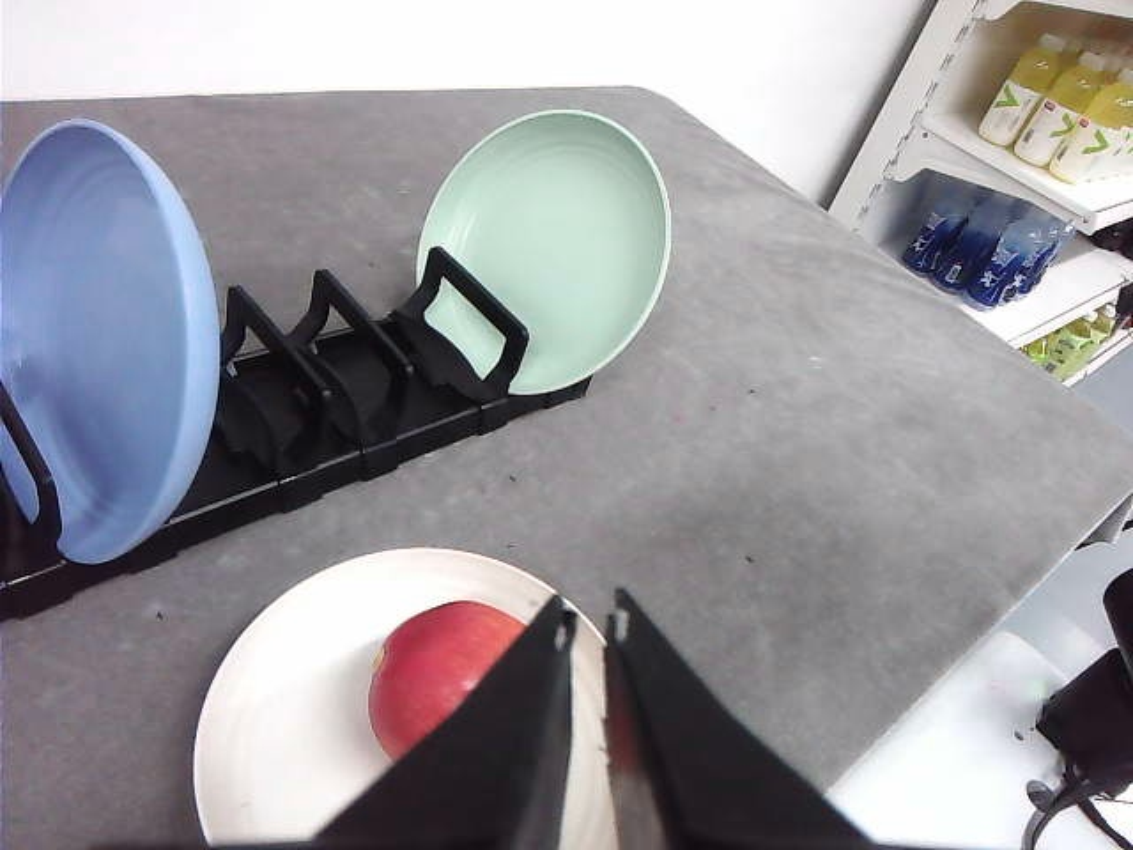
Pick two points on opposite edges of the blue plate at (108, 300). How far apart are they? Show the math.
Actual size ~ 18.7 cm
Edges: (109, 130), (109, 558)
Apparent size = 558 - 130 = 428 px
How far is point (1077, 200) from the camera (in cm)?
142.6
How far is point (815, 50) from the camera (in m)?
1.379
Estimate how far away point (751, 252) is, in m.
0.873
